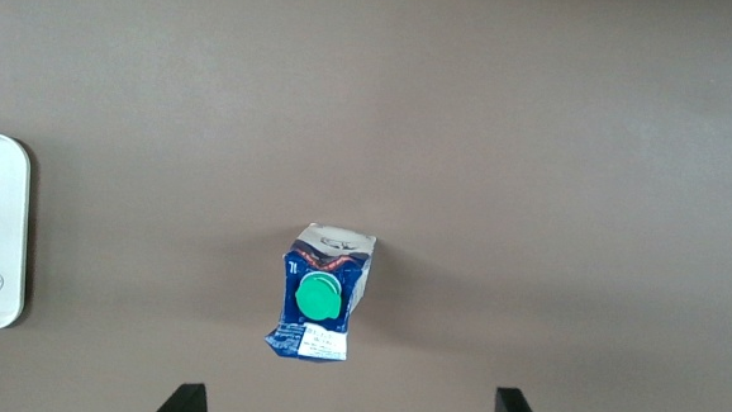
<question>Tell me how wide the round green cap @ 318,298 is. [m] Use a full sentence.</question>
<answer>The true width of the round green cap @ 318,298 is 0.031 m.</answer>
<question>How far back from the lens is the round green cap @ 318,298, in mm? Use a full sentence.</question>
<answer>Along the camera's viewing axis, the round green cap @ 318,298 is 341 mm out.</answer>
